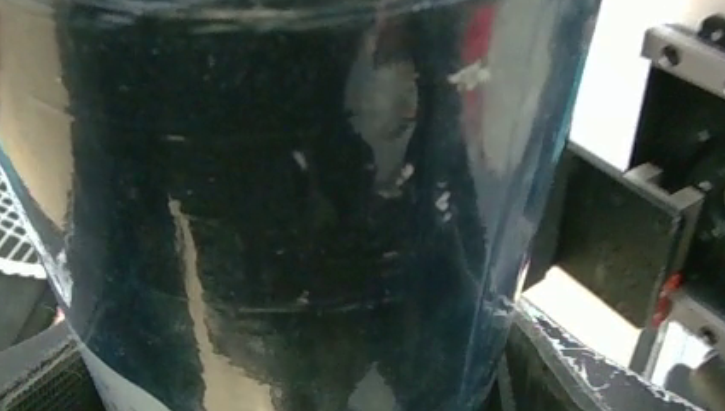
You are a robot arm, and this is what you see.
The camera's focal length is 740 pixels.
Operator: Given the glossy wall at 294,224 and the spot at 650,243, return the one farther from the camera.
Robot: the spot at 650,243
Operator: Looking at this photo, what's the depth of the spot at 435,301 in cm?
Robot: approximately 8.0 centimetres
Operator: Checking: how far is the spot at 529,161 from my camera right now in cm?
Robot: approximately 7.6 centimetres
